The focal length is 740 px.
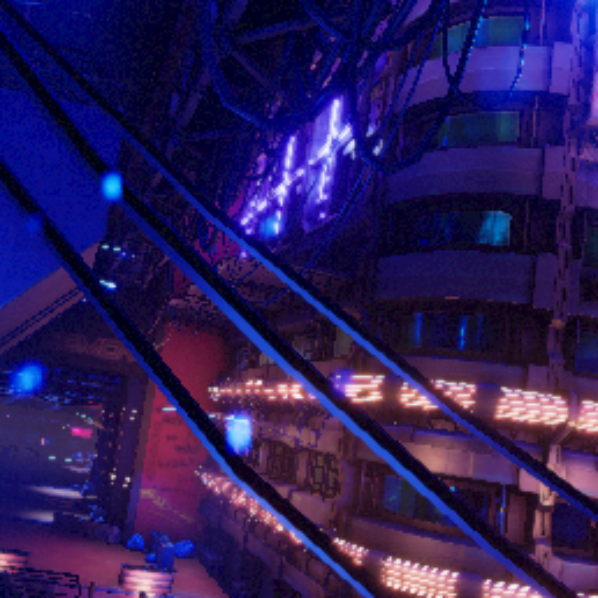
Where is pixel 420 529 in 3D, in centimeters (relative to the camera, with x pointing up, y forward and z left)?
(-617, 2083, -303)

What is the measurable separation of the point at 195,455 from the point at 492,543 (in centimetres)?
4123

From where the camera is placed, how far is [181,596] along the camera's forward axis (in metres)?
30.8

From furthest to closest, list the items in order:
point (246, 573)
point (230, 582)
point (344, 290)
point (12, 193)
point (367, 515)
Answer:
1. point (230, 582)
2. point (246, 573)
3. point (344, 290)
4. point (367, 515)
5. point (12, 193)

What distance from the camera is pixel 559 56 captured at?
72.3ft

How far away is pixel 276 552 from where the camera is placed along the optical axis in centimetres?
2795

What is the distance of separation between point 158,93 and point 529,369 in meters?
14.4

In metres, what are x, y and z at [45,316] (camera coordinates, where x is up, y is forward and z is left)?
(-0.51, 20.70, 7.49)

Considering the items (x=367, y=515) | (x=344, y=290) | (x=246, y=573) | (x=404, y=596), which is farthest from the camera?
(x=246, y=573)

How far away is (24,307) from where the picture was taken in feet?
53.6

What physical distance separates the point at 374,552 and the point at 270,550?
30.0 feet

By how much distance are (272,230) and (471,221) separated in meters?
14.6

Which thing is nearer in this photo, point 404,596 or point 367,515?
point 404,596

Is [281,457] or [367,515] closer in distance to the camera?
[367,515]

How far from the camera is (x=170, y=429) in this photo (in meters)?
40.8

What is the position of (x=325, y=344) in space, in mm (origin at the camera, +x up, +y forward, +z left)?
(-1659, 28003, -735)

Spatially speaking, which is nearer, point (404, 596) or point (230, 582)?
point (404, 596)

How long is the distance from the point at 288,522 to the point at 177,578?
1396 inches

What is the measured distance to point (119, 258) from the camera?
33.0 metres

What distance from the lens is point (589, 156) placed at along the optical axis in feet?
71.8

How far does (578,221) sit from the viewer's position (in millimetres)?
22405

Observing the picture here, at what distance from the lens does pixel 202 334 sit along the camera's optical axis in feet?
138

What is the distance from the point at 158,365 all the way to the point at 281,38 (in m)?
12.5
